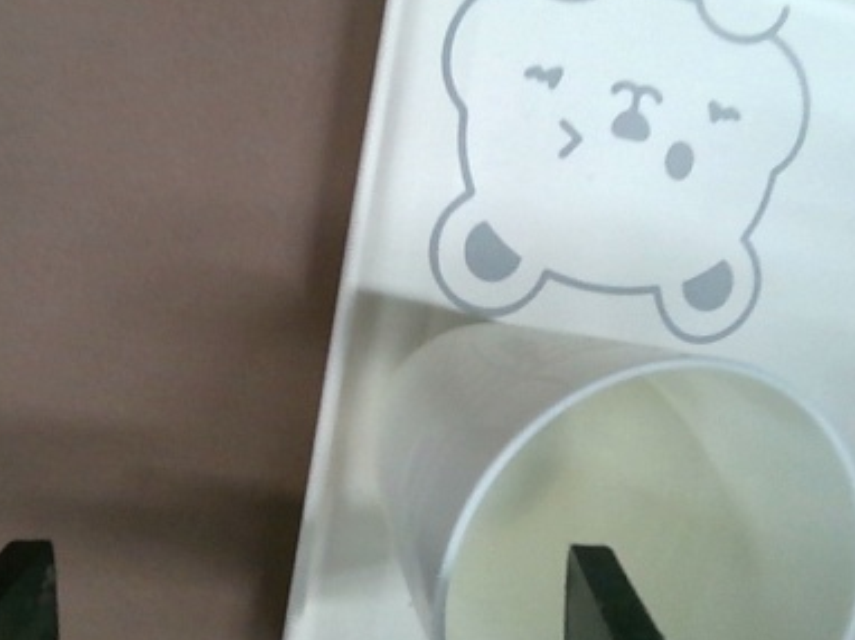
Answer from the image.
Input: How far must the arm move sideways so the gripper is aligned with the cup near (x=739, y=513) (cm)? A rough figure will do.
Output: 9 cm to the right
Input: How much should the hand move in the plane normal to the approach direction to point right at the tray near (x=668, y=121) (cm)? A rough figure will do.
Output: 9 cm to the right / 9 cm up
Input: fingertips to the tray near (x=668, y=121), forward component along the approach axis only (cm)? A rough figure will do.
Output: 6 cm
